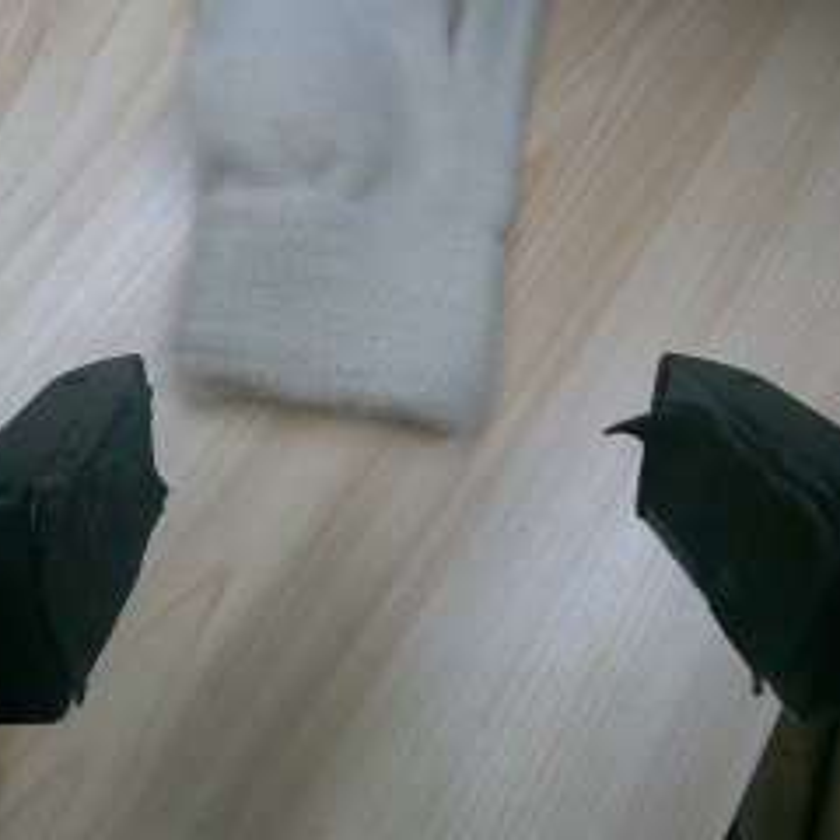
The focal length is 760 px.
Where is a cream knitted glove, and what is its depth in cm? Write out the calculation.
Pixel: (358, 96)
Endpoints: (203, 180), (505, 217)
Size in the image = sqrt((505 - 203)^2 + (217 - 180)^2) = 304 px
Real size ≈ 7.8 cm
Depth = focal length * real size / size in the image = 760 * 7.8 / 304 = 19.5 cm
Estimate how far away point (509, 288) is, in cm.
20.0
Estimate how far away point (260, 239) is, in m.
0.177
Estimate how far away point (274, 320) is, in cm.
17.3
